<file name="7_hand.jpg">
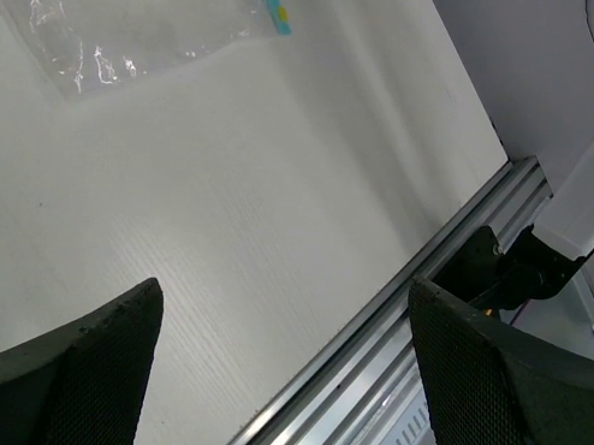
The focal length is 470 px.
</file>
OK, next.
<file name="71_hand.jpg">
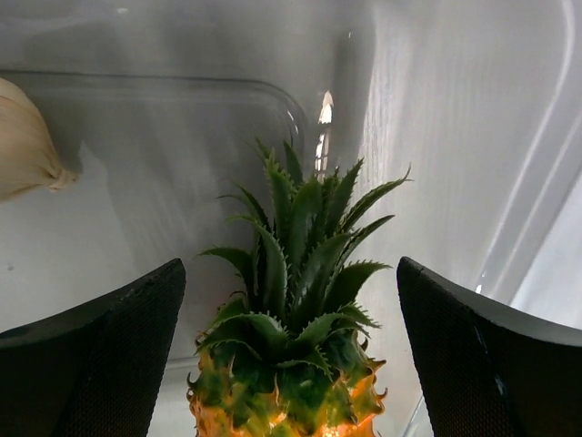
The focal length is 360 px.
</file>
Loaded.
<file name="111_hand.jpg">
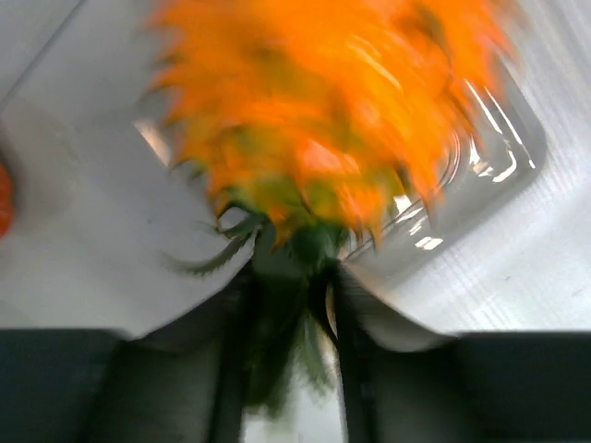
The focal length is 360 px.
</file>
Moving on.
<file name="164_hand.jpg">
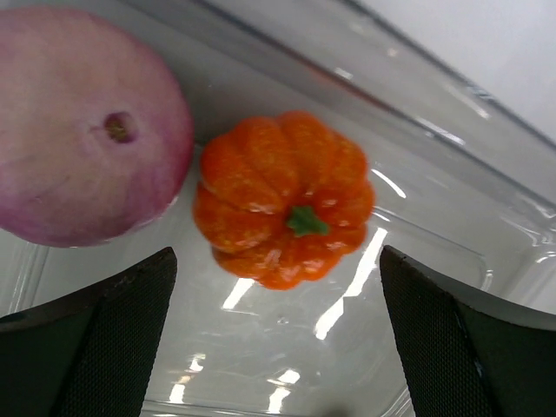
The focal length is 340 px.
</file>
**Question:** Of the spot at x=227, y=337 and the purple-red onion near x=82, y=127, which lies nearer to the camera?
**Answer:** the purple-red onion near x=82, y=127

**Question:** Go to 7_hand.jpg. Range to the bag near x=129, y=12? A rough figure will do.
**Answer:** 39 centimetres

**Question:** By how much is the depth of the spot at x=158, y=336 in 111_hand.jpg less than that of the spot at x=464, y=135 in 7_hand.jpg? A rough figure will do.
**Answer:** 60 centimetres

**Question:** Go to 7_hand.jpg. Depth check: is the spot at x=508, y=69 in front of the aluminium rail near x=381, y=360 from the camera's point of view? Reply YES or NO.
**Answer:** NO

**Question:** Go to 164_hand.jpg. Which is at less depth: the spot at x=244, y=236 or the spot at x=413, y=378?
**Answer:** the spot at x=413, y=378

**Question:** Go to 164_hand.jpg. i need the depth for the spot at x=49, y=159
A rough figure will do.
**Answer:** 10 centimetres

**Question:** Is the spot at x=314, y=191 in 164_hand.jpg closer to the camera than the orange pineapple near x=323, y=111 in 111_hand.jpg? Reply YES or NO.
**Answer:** NO

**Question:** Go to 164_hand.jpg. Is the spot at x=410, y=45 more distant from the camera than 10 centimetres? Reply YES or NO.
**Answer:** YES

